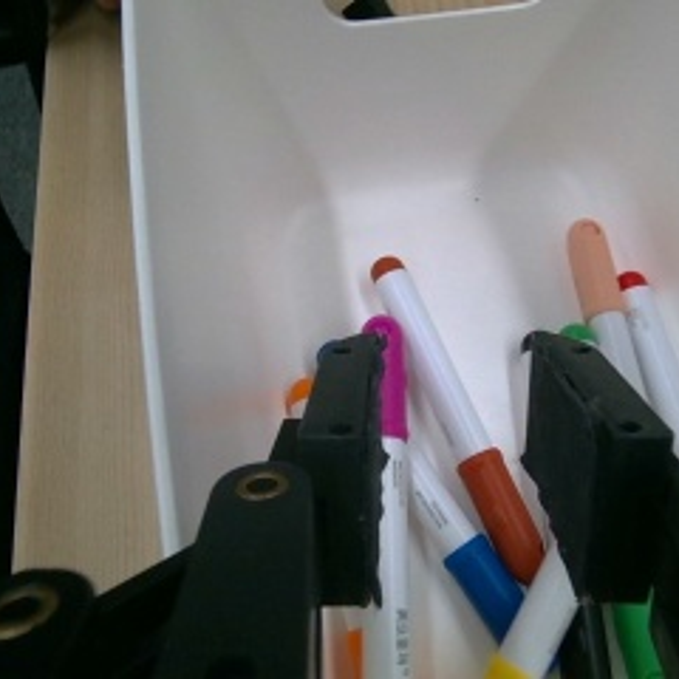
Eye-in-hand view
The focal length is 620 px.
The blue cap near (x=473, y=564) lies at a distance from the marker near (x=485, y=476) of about 0.029 m.
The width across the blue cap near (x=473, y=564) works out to 0.015 m.
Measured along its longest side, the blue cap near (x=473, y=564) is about 0.027 m.
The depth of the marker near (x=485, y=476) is 0.212 m.
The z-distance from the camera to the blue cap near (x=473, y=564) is 0.199 m.
